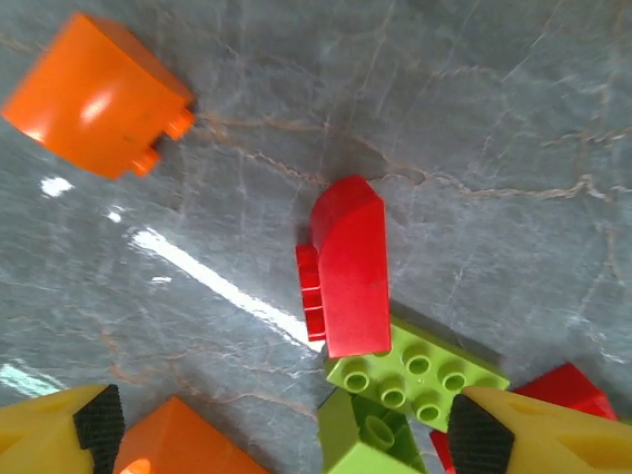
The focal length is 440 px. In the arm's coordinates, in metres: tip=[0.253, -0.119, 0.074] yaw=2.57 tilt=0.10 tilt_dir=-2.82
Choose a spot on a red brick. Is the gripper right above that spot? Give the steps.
Red brick: pixel (352, 270)
Where the gripper would land: (273, 274)
Error right in the image ≈ 0.020 m
Error up in the image ≈ 0.015 m
Image right, in the arm's axes = (cos(yaw), sin(yaw)) = (cos(2.57), sin(2.57)) = (-0.841, 0.541)
Image up, in the arm's axes = (-sin(yaw), cos(yaw)) = (-0.541, -0.841)
Move = error right × image right + error up × image up = 0.020 × (-0.841, 0.541) + 0.015 × (-0.541, -0.841) = (-0.025, -0.002) m
New position = tip + move = (0.253, -0.119) + (-0.025, -0.002) = (0.228, -0.121) m
Distance to move = √((-0.025)² + (-0.002)²) = 0.025 m
Lined up (within 0.02 m)? 0.025 ≥ 0.02, so no
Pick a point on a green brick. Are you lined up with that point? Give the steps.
Green brick: pixel (415, 373)
Where the gripper would land: (273, 274)
Error right in the image ≈ 0.048 m
Error up in the image ≈ -0.034 m
Image right, in the arm's axes = (cos(yaw), sin(yaw)) = (cos(2.57), sin(2.57)) = (-0.841, 0.541)
Image up, in the arm's axes = (-sin(yaw), cos(yaw)) = (-0.541, -0.841)
Move = error right × image right + error up × image up = 0.048 × (-0.841, 0.541) + (-0.034) × (-0.541, -0.841) = (-0.022, 0.055) m
New position = tip + move = (0.253, -0.119) + (-0.022, 0.055) = (0.231, -0.064) m
Distance to move = √((-0.022)² + 0.055²) = 0.059 m
Lined up (within 0.02 m)? 0.059 ≥ 0.02, so no
